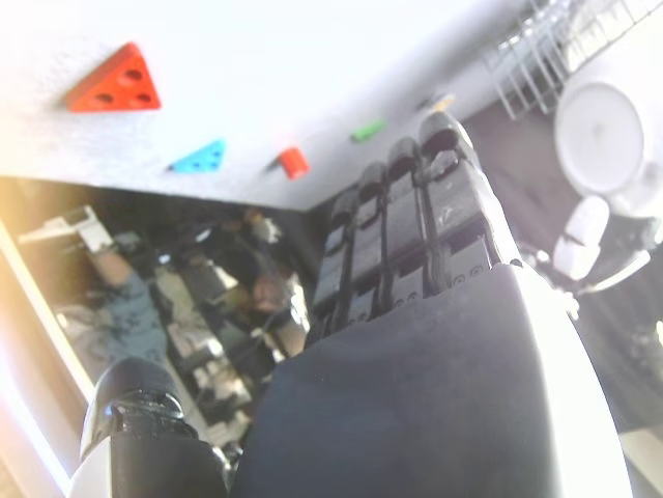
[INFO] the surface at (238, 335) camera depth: 2370mm
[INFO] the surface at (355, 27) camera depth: 270mm
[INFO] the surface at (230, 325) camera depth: 2352mm
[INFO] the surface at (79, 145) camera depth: 225mm
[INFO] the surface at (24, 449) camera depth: 340mm
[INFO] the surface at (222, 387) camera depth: 2431mm
